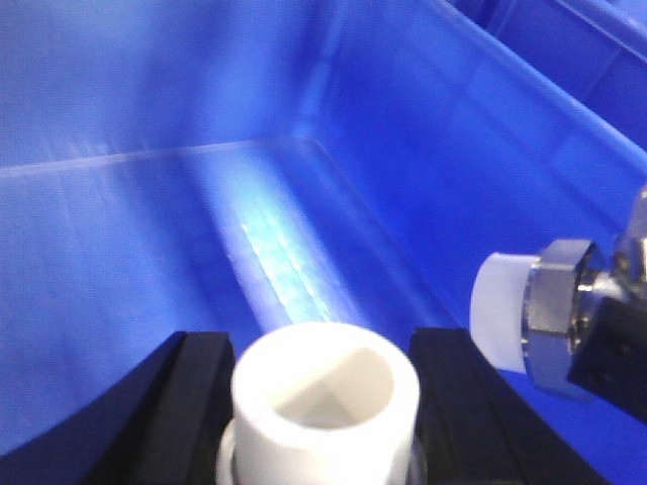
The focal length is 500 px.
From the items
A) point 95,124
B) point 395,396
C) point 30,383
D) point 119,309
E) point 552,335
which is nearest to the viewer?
point 395,396

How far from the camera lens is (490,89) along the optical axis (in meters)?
0.29

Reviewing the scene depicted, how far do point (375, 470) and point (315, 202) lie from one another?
333 mm

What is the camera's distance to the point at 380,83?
1.251 feet

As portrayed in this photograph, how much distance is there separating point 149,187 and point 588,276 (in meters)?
0.31

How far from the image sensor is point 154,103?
350 mm

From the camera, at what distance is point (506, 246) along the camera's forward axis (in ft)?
0.95

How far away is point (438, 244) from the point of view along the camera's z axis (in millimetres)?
347

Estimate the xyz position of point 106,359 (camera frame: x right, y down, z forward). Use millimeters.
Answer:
(-113, 76, 272)

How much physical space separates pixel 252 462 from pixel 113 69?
0.30 metres

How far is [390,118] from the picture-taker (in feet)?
1.25

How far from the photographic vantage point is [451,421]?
76 mm

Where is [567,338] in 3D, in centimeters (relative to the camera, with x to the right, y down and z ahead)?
(7.4, 3.5, 14.6)

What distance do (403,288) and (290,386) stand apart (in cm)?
26.9

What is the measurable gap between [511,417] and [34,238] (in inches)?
12.34

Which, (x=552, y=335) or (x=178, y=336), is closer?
(x=178, y=336)

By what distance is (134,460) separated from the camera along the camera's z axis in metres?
0.07

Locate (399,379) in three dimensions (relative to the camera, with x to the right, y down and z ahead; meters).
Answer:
(0.016, 0.029, 0.089)

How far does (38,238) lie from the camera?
31.4 cm

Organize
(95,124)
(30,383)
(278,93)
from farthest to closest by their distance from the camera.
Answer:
(278,93) → (95,124) → (30,383)

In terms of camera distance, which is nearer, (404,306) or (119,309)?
(119,309)

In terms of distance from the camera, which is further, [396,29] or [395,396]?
[396,29]

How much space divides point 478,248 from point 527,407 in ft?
0.80
